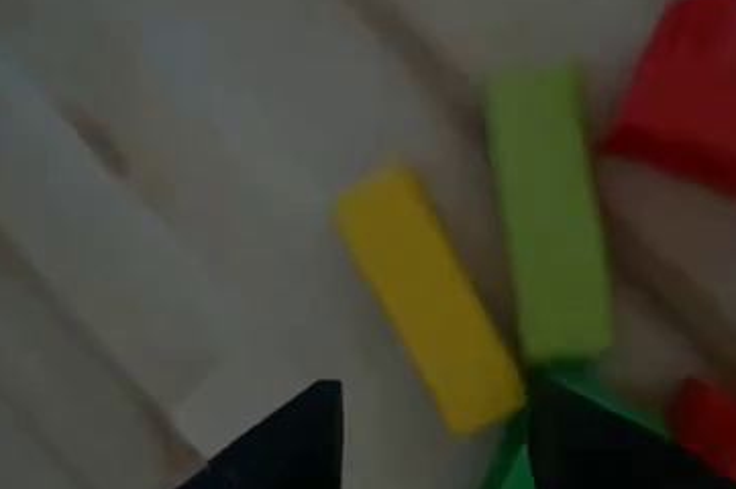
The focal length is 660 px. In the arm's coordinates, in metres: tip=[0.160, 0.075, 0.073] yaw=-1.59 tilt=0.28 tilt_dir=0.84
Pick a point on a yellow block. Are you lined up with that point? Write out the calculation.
Yellow block: pixel (429, 300)
Where the gripper would land: (472, 317)
Gap right in the picture ≈ -0.012 m
Gap up in the picture ≈ 0.004 m
Picture right, in the arm's axes = (cos(yaw), sin(yaw)) = (cos(-1.59), sin(-1.59)) = (-0.019, -1.000)
Picture up, in the arm's axes = (-sin(yaw), cos(yaw)) = (1.000, -0.019)
Move = gap right × picture right + gap up × picture up = -0.012 × (-0.019, -1.000) + 0.004 × (1.000, -0.019) = (0.004, 0.012) m
Goal = tip + move = (0.160, 0.075) + (0.004, 0.012) = (0.164, 0.087) m
Distance to move = √(0.004² + 0.012²) = 0.013 m
Lined up (within 0.02 m)? 0.013 < 0.02, so yes
